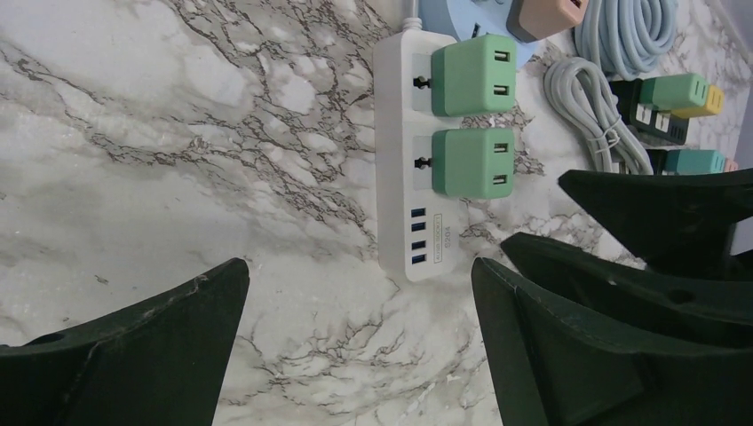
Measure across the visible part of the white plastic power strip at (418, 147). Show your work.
Physical size ≈ 15.8 cm
Edges: (416, 29), (421, 279)
Size in pixels = √((421 − 416)² + (279 − 29)²) = 250 px
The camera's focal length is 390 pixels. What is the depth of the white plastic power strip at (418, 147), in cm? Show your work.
Distance from the camera = focal length × physical size / size in pixels = 390 × 15.8 / 250 = 24.6 cm
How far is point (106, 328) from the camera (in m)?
0.080
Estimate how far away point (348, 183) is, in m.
0.254
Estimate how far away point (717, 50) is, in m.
0.584
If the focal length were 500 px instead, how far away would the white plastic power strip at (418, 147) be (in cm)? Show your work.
Distance from the camera = focal length × physical size / size in pixels = 500 × 15.8 / 250 = 31.6 cm
